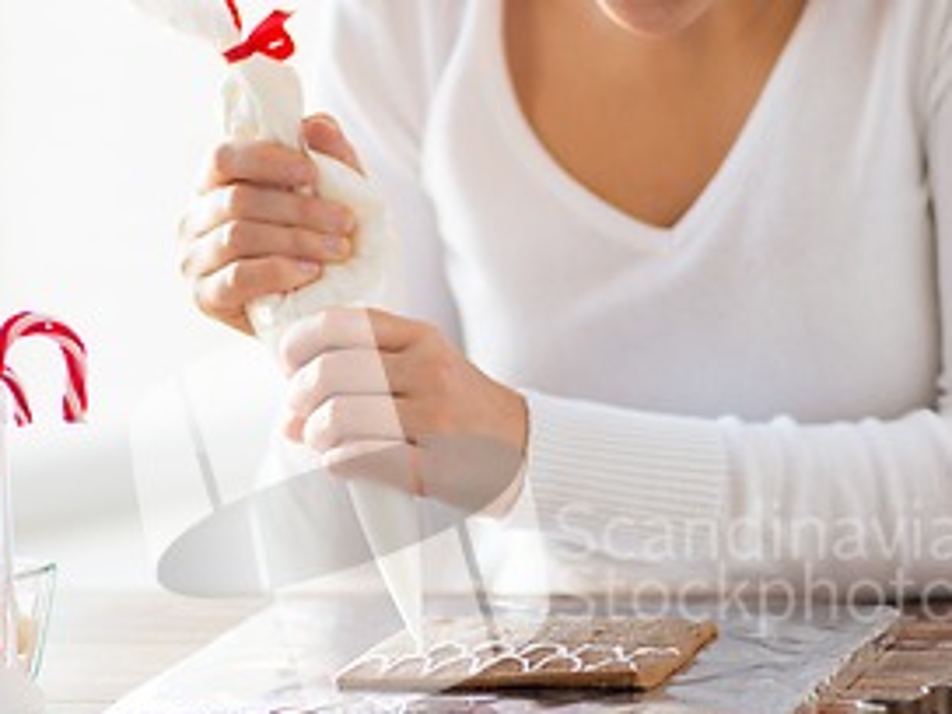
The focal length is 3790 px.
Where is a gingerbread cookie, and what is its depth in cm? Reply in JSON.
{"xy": [533, 656], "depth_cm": 171.8}
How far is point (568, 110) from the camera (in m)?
2.183
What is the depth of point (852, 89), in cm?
214.5
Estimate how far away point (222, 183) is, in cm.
187.0
